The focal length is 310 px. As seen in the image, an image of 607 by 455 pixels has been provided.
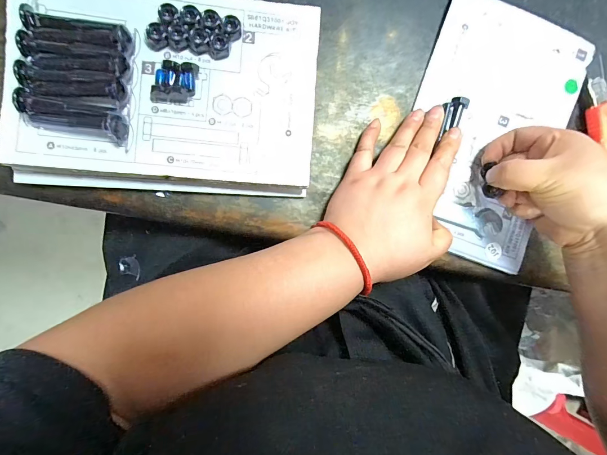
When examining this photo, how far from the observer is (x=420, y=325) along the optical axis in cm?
29.8

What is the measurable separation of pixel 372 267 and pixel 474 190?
0.142 m

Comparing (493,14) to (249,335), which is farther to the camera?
(493,14)

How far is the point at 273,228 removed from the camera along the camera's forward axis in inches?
11.45

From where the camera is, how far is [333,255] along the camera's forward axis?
0.767 feet

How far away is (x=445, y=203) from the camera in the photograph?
0.299 metres

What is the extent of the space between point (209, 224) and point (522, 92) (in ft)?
1.073

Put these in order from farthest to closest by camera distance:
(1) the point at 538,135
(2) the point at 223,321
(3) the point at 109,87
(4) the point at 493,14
1. (4) the point at 493,14
2. (1) the point at 538,135
3. (3) the point at 109,87
4. (2) the point at 223,321

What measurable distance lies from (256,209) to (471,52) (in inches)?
9.94

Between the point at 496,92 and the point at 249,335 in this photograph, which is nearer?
the point at 249,335

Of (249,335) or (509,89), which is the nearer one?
(249,335)

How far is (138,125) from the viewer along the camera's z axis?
25.4 centimetres

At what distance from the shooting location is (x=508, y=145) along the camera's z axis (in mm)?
285

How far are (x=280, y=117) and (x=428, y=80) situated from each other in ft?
0.488

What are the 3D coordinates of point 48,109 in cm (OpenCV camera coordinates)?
(-19.1, -8.8, 23.6)

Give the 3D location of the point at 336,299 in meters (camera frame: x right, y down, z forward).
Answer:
(0.024, 0.053, 0.232)

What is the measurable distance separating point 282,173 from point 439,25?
210 millimetres

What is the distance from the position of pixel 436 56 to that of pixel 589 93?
6.10 inches

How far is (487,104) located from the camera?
0.301m

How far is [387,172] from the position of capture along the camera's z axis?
0.873ft

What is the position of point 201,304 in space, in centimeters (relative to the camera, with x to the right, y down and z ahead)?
(-6.5, 5.0, 20.1)

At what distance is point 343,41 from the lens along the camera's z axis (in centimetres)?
29.1

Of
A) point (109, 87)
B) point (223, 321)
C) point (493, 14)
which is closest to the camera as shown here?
point (223, 321)
